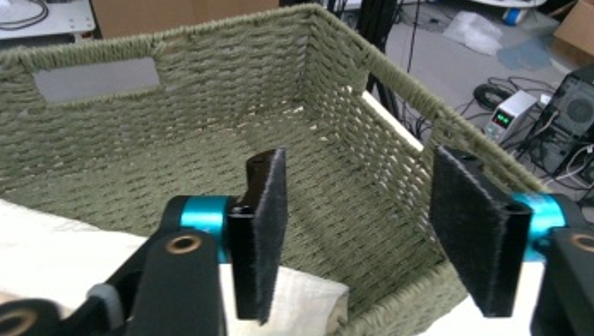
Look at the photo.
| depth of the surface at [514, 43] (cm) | 209.5 |
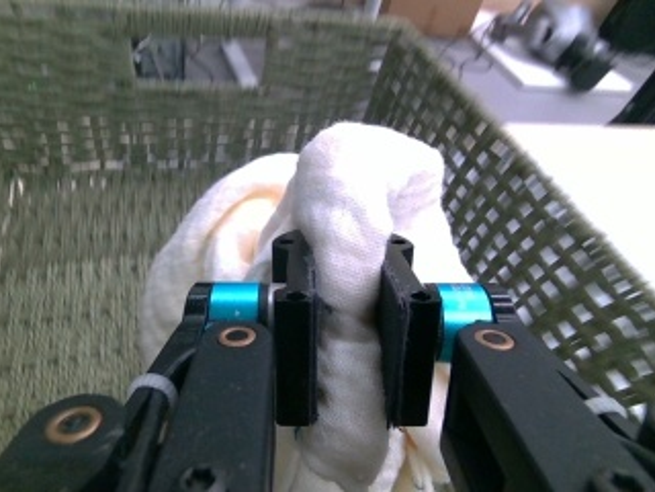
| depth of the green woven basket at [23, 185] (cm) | 27.9 |
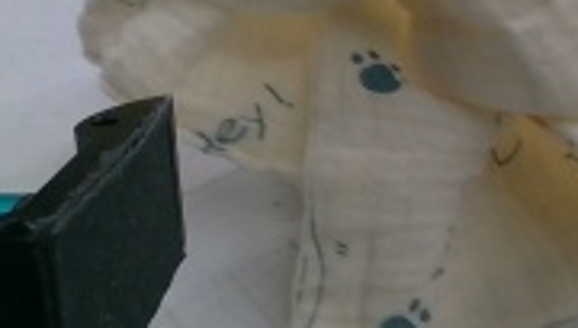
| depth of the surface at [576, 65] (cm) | 15.7 |
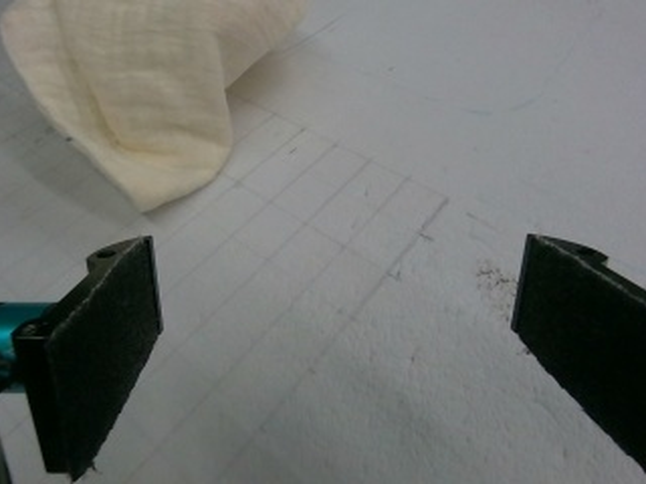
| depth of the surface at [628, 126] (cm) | 22.3 |
